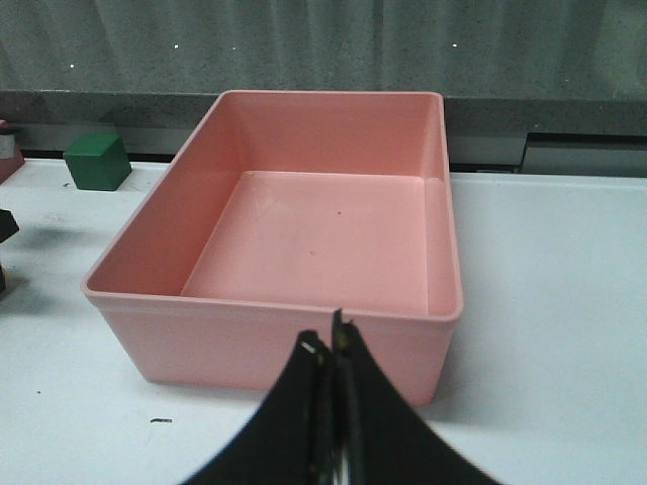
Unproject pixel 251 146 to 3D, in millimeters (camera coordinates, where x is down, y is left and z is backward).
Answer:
(-100, 81, -585)

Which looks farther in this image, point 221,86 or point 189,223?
point 221,86

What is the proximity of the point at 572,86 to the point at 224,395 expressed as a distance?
0.469 m

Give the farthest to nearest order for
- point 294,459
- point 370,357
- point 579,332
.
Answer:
1. point 579,332
2. point 370,357
3. point 294,459

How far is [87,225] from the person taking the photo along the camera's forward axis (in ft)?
1.780

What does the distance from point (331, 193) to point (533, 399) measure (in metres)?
0.297

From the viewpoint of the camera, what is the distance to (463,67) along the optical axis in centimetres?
59.5

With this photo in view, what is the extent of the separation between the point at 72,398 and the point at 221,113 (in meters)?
0.308

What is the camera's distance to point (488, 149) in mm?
575

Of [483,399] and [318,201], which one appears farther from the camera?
[318,201]

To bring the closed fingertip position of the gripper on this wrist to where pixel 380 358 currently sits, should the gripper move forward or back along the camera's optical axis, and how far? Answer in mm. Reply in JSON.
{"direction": "forward", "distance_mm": 199}

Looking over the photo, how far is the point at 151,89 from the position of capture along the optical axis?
1.927 ft

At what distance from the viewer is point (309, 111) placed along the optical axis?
54.8cm

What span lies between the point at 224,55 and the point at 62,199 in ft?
0.911

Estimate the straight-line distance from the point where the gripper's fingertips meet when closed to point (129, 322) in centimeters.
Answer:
24.8

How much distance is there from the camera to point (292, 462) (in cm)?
6.6

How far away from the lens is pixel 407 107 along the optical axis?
529mm

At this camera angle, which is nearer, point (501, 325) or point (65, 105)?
point (501, 325)

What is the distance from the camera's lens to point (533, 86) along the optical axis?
1.785 feet

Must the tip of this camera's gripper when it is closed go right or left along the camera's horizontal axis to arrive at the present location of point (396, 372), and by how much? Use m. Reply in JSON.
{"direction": "right", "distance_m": 0.047}

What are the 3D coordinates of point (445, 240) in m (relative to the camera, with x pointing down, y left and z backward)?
(0.007, -0.089, -0.355)

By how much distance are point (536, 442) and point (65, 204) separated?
527 millimetres

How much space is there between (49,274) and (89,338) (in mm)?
107

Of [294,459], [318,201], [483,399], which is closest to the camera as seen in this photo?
[294,459]

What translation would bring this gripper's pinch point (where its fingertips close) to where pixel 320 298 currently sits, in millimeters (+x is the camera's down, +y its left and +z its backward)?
(28, 2, -320)

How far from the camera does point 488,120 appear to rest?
542 mm

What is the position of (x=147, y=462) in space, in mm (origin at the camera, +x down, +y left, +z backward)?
(153, 115, -332)
